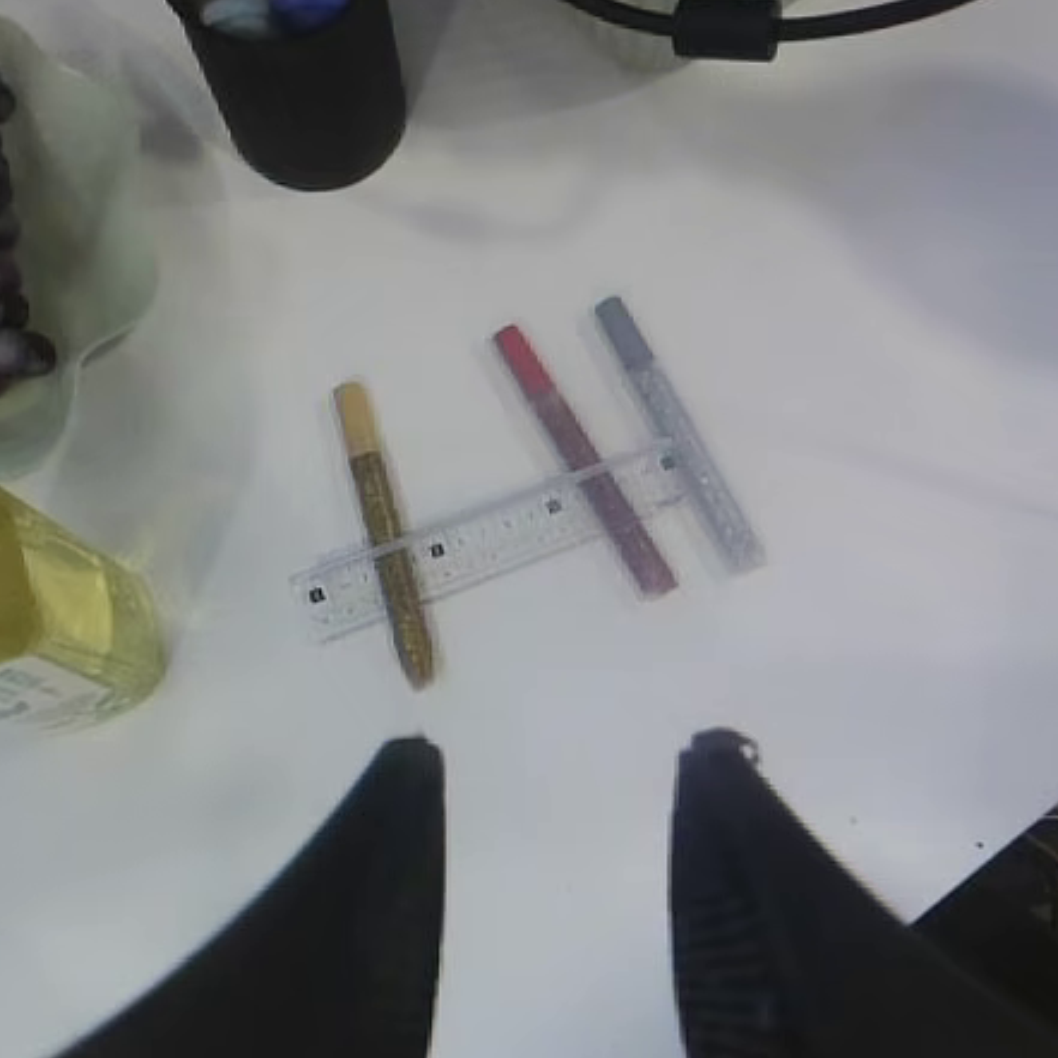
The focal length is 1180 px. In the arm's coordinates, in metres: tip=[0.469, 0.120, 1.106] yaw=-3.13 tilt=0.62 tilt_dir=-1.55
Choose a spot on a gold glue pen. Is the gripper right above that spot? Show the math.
Gold glue pen: pixel (358, 425)
Going straight down, the gripper lands at: (550, 815)
Offset right in the picture ~ -0.080 m
Offset up in the picture ~ 0.154 m
Picture right, in the arm's axes = (cos(yaw), sin(yaw)) = (cos(-3.13), sin(-3.13)) = (-1.000, -0.012)
Picture up, in the arm's axes = (-sin(yaw), cos(yaw)) = (0.012, -1.000)
Move = offset right * picture right + offset up * picture up = -0.080 * (-1.000, -0.012) + 0.154 * (0.012, -1.000) = (0.082, -0.153) m
New position = tip + move = (0.469, 0.120) + (0.082, -0.153) = (0.551, -0.033) m
Distance to move = sqrt(0.082**2 + (-0.153)**2) = 0.174 m
Lined up (within 0.02 m)? 0.174 >= 0.02, so no
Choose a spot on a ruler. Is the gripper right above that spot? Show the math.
Ruler: pixel (497, 536)
Going straight down, the gripper lands at: (550, 815)
Offset right in the picture ~ -0.022 m
Offset up in the picture ~ 0.109 m
Picture right, in the arm's axes = (cos(yaw), sin(yaw)) = (cos(-3.13), sin(-3.13)) = (-1.000, -0.012)
Picture up, in the arm's axes = (-sin(yaw), cos(yaw)) = (0.012, -1.000)
Move = offset right * picture right + offset up * picture up = -0.022 * (-1.000, -0.012) + 0.109 * (0.012, -1.000) = (0.023, -0.109) m
New position = tip + move = (0.469, 0.120) + (0.023, -0.109) = (0.492, 0.011) m
Distance to move = sqrt(0.023**2 + (-0.109)**2) = 0.111 m
Lined up (within 0.02 m)? 0.111 >= 0.02, so no
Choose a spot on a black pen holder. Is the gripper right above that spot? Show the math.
Black pen holder: pixel (310, 104)
Going straight down, the gripper lands at: (550, 815)
Offset right in the picture ~ -0.096 m
Offset up in the picture ~ 0.267 m
Picture right, in the arm's axes = (cos(yaw), sin(yaw)) = (cos(-3.13), sin(-3.13)) = (-1.000, -0.012)
Picture up, in the arm's axes = (-sin(yaw), cos(yaw)) = (0.012, -1.000)
Move = offset right * picture right + offset up * picture up = -0.096 * (-1.000, -0.012) + 0.267 * (0.012, -1.000) = (0.099, -0.266) m
New position = tip + move = (0.469, 0.120) + (0.099, -0.266) = (0.568, -0.146) m
Distance to move = sqrt(0.099**2 + (-0.266)**2) = 0.284 m
Lined up (within 0.02 m)? 0.284 >= 0.02, so no
